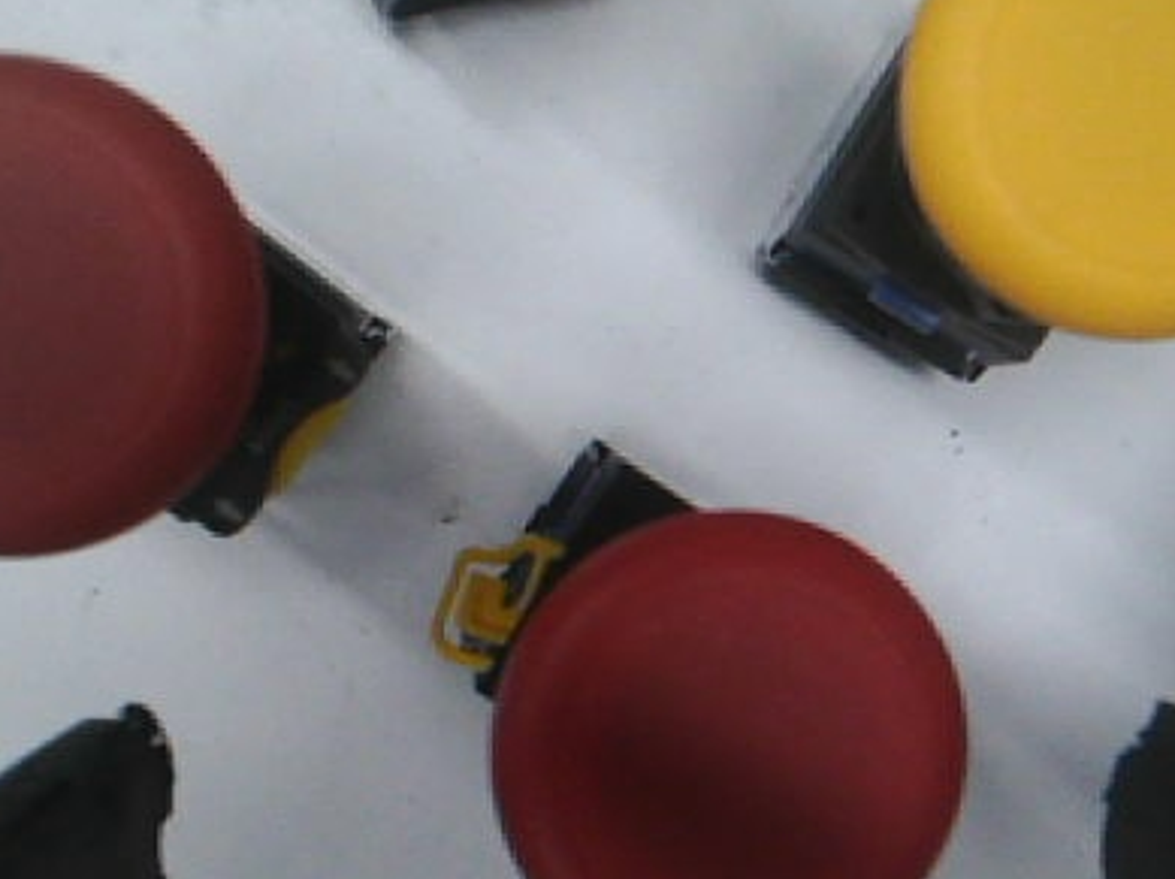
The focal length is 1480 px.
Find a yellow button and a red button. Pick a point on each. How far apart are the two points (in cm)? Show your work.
Yellow button: at (1143, 89), depth ≈ 11.6 cm
Red button: at (7, 303), depth ≈ 11.1 cm
Difference across the image ≈ 8.8 cm
Depth difference = 11.6 - 11.1 = 0.5 cm
Straight-line distance = √(difference across the image² + depth difference²) = √(8.8² + 0.5²) = 8.8 cm
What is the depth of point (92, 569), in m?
0.187
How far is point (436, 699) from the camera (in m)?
0.190
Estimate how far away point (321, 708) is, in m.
0.189
